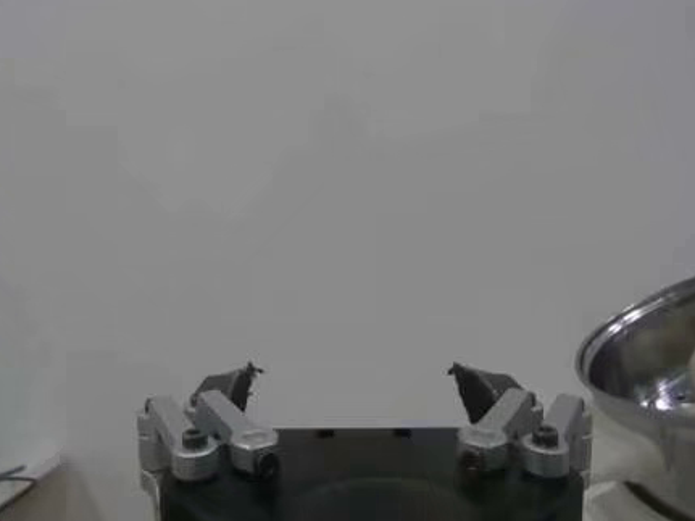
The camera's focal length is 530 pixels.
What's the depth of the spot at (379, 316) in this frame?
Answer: 672 millimetres
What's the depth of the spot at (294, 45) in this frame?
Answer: 647 millimetres
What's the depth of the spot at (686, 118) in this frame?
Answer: 624 millimetres
